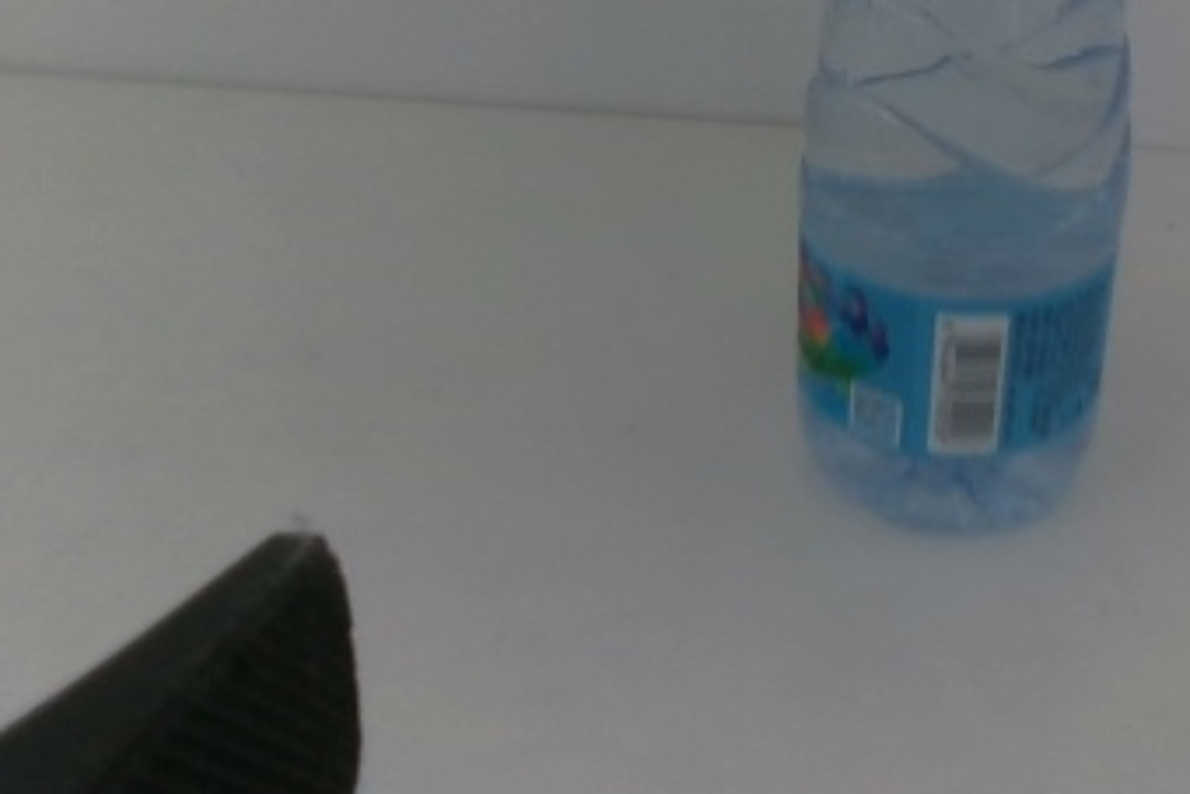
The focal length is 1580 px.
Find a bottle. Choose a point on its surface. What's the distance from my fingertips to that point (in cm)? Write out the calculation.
Where the fingertips would meet: at (827, 669), depth ~ 11.9 cm
Bottle: at (967, 92), depth ~ 29.3 cm
Ahead = object depth - fingertip depth = 29.3 - 11.9 = 17.4 cm
Right of the fingertips ~ 3.7 cm
Down from the fingertips ~ -6.0 cm
Total distance = sqrt(ahead**2 + right**2 + down**2) = sqrt(17.4**2 + 3.7**2 + (-6.0)**2) = 18.8 cm
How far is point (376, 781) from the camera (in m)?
0.28
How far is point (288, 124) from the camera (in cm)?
50.4
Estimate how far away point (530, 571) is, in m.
0.33
